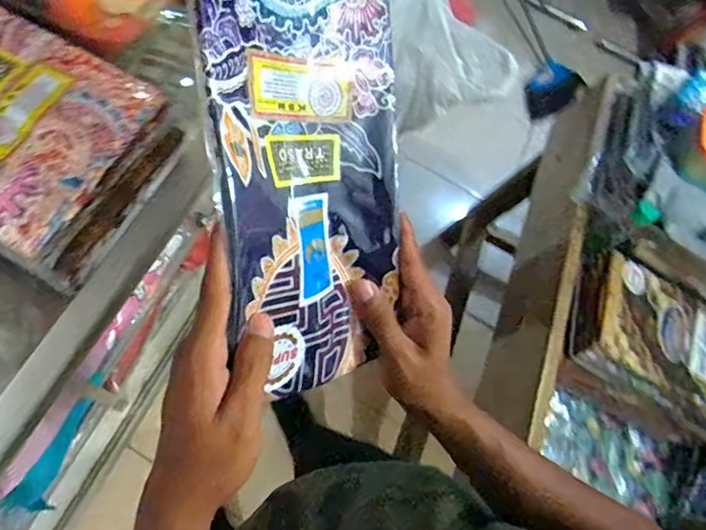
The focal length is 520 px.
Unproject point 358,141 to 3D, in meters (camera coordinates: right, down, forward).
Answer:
(0.002, -0.094, 0.386)

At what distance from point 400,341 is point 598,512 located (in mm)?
204

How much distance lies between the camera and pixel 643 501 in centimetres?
103.0

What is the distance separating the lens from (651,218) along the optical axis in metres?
0.89

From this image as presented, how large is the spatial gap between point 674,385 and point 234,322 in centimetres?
82.7

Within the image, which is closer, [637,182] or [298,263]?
[298,263]

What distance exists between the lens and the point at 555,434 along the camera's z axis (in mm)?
957

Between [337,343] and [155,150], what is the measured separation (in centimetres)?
22.0

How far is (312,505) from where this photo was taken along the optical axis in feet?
1.43

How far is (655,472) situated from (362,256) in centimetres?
86.5

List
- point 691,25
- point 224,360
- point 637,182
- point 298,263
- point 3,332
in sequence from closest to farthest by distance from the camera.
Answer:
1. point 224,360
2. point 298,263
3. point 3,332
4. point 637,182
5. point 691,25

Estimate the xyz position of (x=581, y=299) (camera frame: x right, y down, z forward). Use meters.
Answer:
(0.344, 0.047, 0.886)

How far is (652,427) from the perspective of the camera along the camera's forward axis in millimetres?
1005

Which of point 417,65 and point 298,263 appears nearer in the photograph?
point 298,263

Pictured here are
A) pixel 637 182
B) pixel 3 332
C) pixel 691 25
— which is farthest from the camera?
pixel 691 25

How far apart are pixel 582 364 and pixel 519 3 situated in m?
1.78

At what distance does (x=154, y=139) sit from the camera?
40.2cm

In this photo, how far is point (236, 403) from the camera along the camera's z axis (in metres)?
0.30

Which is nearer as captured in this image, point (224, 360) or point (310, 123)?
point (224, 360)

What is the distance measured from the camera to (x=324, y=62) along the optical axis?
35.5 centimetres

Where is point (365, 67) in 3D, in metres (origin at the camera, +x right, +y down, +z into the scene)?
(0.008, -0.148, 0.376)

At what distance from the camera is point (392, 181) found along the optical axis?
401 mm

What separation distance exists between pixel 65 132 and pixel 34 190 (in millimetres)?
54
